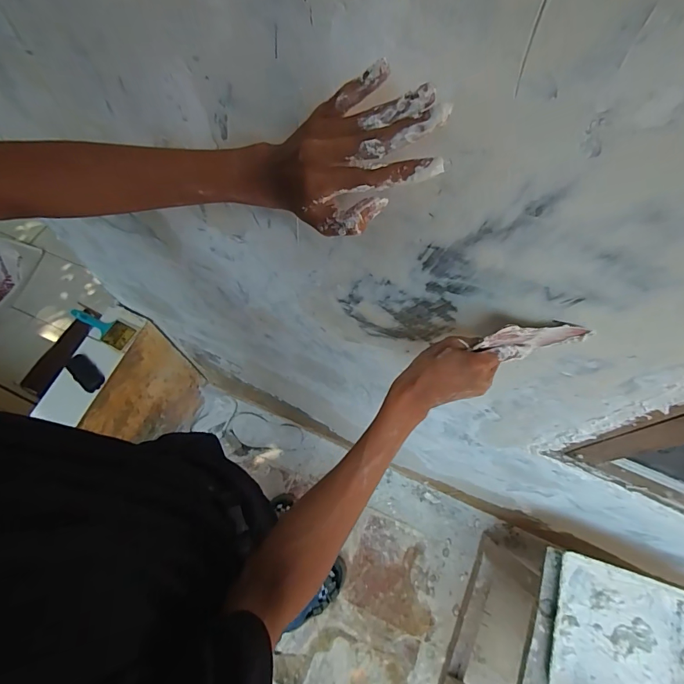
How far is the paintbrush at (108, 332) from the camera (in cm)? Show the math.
Opposite edges: (70, 311), (131, 340)
Real size parallel to the image plane ≈ 18.3 cm
Apparent size = √((131 − 70)² + (340 − 311)²) = 68 px
Focal length ≈ 400 px
Depth = focal length × real size ÷ apparent size = 400 × 18.3 ÷ 68 = 107.6 cm
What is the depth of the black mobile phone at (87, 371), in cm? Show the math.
Opposite edges: (70, 357), (100, 388)
Real size parallel to the image plane ≈ 11.0 cm
Apparent size = √((100 − 70)² + (388 − 357)²) = 43 px
Depth = focal length × real size ÷ apparent size = 400 × 11.0 ÷ 43 = 102.3 cm
